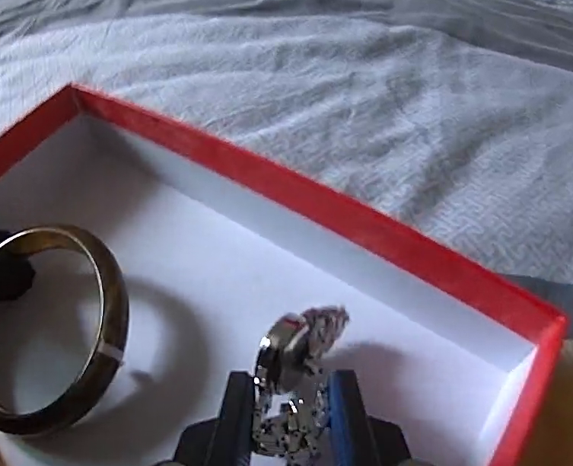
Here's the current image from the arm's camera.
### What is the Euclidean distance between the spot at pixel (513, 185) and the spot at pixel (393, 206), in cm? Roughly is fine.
approximately 6 cm

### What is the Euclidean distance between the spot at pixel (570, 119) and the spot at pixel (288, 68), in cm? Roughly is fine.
approximately 16 cm

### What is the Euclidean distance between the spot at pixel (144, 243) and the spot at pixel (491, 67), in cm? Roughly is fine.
approximately 22 cm

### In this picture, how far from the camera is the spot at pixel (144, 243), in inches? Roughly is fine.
approximately 7 in

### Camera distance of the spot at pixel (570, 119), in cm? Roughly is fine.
approximately 22 cm

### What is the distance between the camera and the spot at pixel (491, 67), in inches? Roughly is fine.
approximately 10 in

